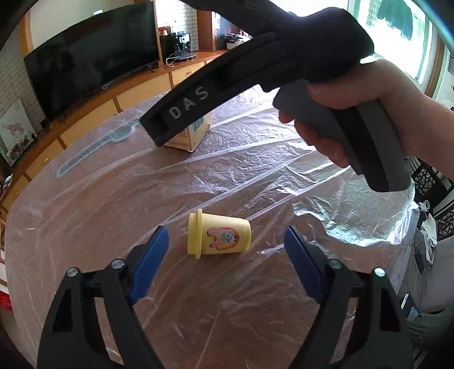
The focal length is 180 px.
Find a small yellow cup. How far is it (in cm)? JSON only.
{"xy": [212, 233], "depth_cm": 10.9}
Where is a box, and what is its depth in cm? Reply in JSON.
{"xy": [186, 140], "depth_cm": 18.2}
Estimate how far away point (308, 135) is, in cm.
10.8
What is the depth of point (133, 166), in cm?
18.2
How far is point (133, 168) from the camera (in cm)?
18.0
